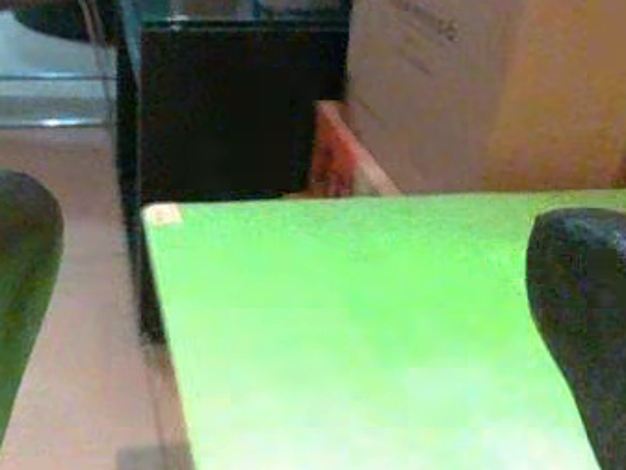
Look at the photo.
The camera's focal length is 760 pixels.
The large cardboard box at [563, 30] and the spot at pixel [2, 231] are 23.6 in apart.
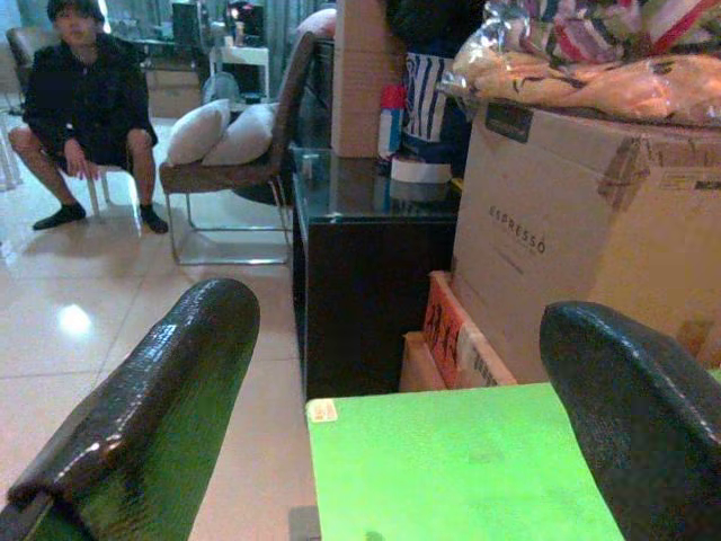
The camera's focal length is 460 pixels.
The cardboard box at [586, 258] and the spot at pixel [669, 153] are 4.8 in apart.
